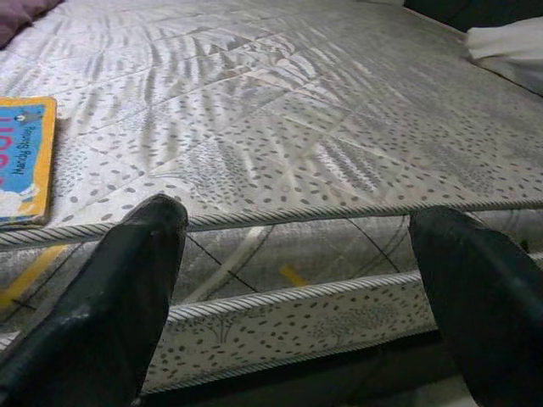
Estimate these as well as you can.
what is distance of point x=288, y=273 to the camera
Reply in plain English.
Estimated at 30.8 cm.

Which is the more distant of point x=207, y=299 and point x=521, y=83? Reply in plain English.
Point x=521, y=83 is further.

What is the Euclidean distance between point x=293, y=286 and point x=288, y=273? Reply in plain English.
I get 1.6 cm.

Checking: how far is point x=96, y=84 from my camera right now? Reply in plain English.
About 45.5 cm from the camera.

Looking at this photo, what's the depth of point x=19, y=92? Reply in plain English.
40.5 cm from the camera.

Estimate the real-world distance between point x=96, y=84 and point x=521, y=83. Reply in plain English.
Close to 93.7 cm.

